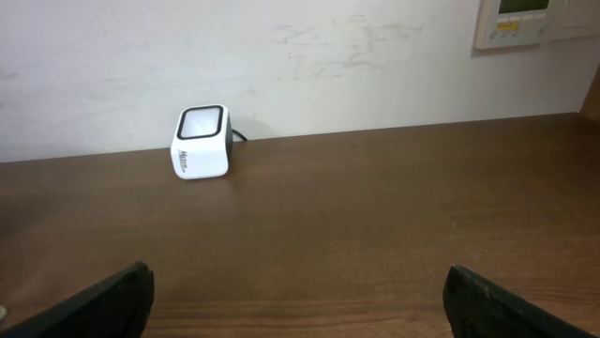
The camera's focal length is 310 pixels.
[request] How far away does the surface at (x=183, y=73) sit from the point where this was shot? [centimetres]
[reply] 57.6 centimetres
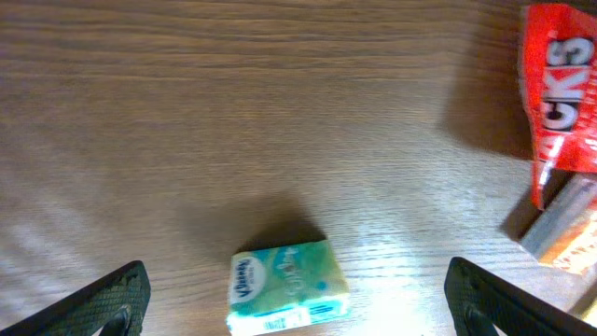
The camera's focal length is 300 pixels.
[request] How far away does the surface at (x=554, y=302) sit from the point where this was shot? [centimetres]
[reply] 30.6 centimetres
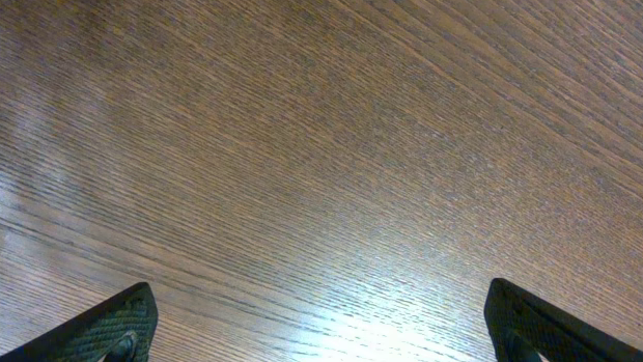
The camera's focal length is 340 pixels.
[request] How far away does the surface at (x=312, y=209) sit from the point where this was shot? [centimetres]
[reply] 17.2 centimetres
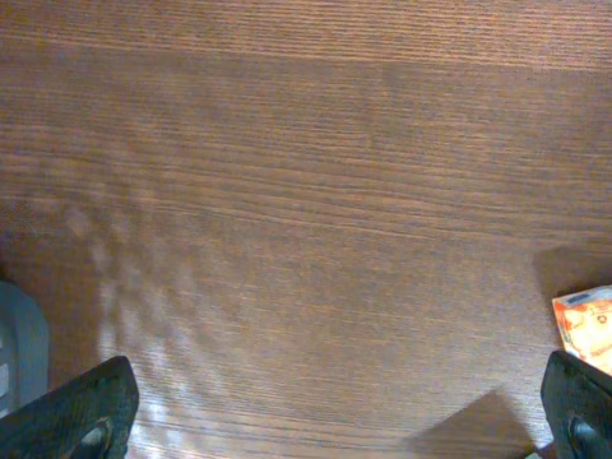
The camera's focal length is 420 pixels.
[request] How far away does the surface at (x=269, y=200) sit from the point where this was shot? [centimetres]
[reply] 27.4 centimetres
